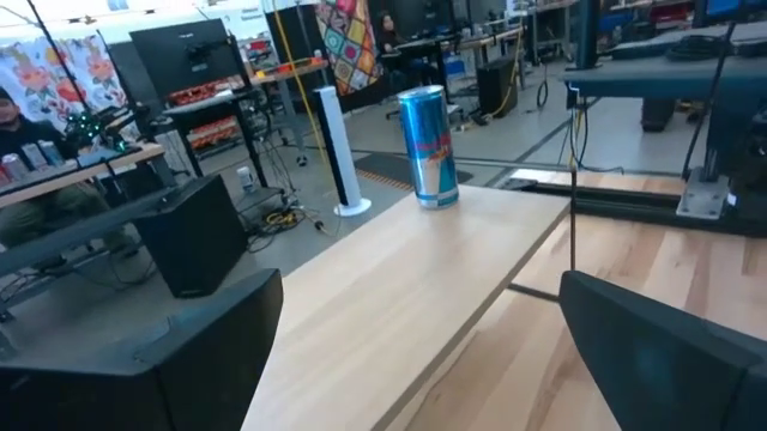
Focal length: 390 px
How distant is the can @ <422, 101> from the gripper fingertips, in inches? about 13.3 inches
